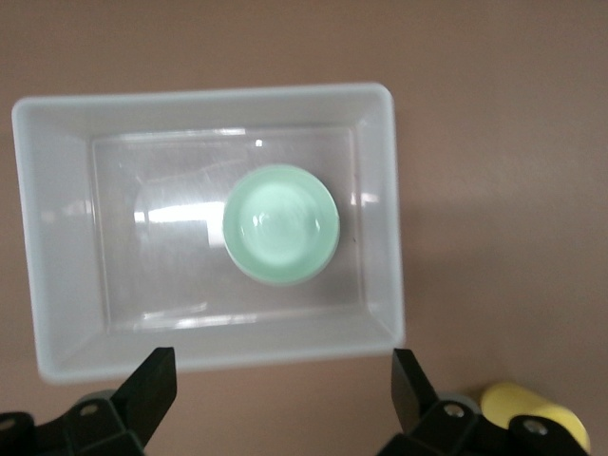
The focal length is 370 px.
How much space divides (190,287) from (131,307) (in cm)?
6.9

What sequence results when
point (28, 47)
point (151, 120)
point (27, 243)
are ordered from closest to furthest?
point (27, 243) < point (151, 120) < point (28, 47)

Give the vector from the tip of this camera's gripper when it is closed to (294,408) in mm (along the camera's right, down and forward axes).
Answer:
(-5, 146, 266)

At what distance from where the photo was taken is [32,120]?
309 millimetres

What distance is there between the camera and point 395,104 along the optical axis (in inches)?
16.82

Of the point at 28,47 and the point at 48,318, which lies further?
the point at 28,47

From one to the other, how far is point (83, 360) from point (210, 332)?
0.120 metres

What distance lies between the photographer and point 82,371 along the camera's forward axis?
31.7cm

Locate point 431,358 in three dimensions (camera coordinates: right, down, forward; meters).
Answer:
(0.150, 0.152, 0.441)

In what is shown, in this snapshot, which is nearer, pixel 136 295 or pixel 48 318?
pixel 48 318

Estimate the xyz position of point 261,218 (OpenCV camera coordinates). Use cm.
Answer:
(-5.1, -1.6, 41.3)

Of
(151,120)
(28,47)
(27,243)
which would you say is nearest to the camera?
(27,243)

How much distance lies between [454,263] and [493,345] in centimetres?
11.3

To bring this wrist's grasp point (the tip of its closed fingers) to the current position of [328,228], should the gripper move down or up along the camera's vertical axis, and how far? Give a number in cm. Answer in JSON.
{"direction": "up", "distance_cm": 6.6}

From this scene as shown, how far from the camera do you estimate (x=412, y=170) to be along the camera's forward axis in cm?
43.2

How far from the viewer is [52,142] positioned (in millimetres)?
340

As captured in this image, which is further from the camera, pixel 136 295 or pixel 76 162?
pixel 136 295

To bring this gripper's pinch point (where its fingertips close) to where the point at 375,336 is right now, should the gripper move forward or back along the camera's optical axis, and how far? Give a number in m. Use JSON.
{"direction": "forward", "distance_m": 0.191}

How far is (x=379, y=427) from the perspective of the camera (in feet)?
1.439

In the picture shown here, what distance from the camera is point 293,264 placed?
1.345 ft

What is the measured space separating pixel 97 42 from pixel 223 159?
0.185 metres

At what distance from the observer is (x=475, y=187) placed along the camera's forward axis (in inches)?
17.26

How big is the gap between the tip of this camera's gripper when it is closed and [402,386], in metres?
0.055

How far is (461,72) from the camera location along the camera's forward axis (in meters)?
0.432

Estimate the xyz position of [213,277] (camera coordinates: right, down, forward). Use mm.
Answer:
(-107, 52, 420)

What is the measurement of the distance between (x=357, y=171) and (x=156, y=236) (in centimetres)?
24.0

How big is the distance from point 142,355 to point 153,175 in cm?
19.1
